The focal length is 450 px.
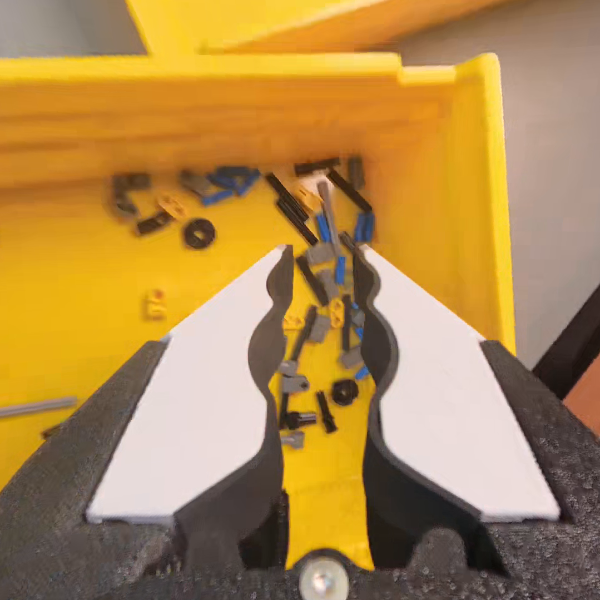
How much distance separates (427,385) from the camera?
0.083 m

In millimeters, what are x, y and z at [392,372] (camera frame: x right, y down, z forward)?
(19, 14, 87)

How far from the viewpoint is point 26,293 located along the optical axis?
21.8cm

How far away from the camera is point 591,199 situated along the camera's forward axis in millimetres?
267

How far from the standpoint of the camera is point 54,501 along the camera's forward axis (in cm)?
6.7

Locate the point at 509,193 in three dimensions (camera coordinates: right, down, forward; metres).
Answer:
(0.127, -0.064, 0.258)

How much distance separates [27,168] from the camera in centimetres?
18.9

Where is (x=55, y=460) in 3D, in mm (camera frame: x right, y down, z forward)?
(-37, 25, 73)

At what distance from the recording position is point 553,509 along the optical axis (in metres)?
0.062

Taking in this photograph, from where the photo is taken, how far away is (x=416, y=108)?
0.174m

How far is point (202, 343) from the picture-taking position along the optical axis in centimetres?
9.6

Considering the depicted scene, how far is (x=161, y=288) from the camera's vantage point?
22.7 centimetres
